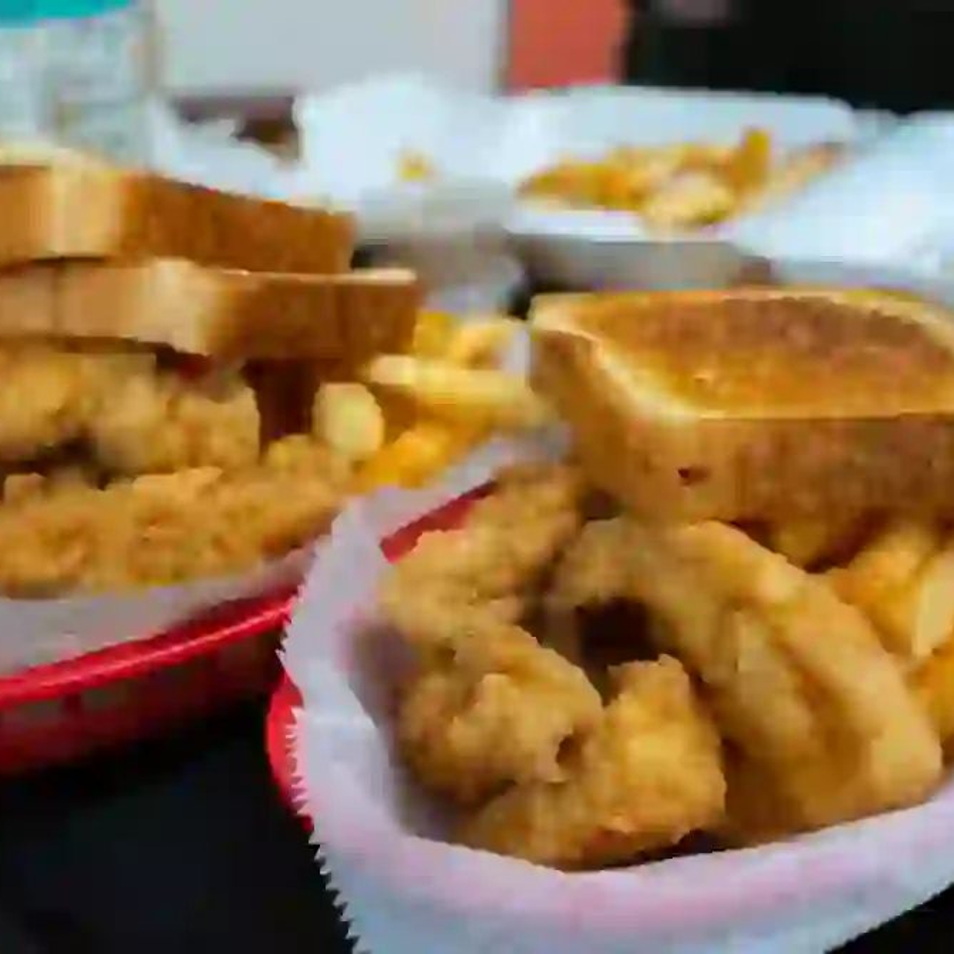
Of the styrofoam takeout container seen at (x=528, y=148) and the toast slice seen at (x=804, y=403), nearest the camera position is the toast slice.
The estimate for the length of the styrofoam takeout container seen at (x=528, y=148) is 0.251 m.
In this image, the depth of the red plastic basket seen at (x=36, y=694) is roughly 0.490 m.
